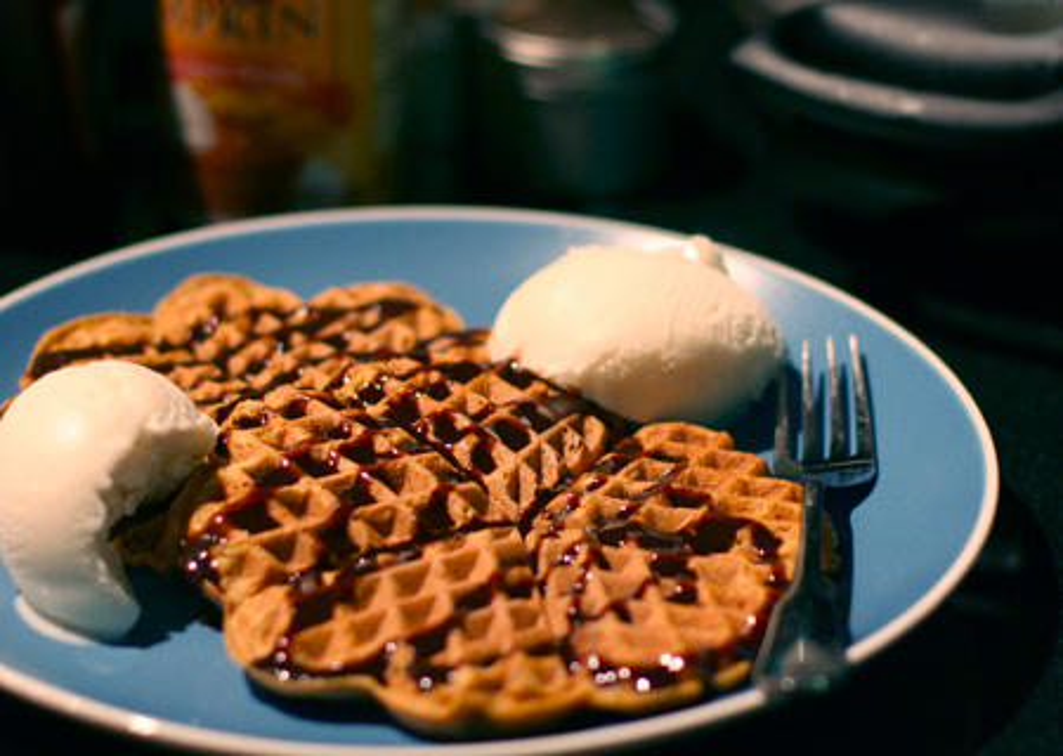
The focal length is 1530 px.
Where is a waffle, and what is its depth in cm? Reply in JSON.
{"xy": [442, 516], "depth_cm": 39.5}
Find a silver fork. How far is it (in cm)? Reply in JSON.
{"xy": [811, 591], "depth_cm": 35.5}
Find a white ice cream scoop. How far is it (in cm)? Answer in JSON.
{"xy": [643, 331], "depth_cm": 45.2}
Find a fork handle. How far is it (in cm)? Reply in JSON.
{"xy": [804, 620], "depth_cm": 34.7}
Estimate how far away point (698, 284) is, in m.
0.467
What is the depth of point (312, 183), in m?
0.598
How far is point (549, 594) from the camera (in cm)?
37.2
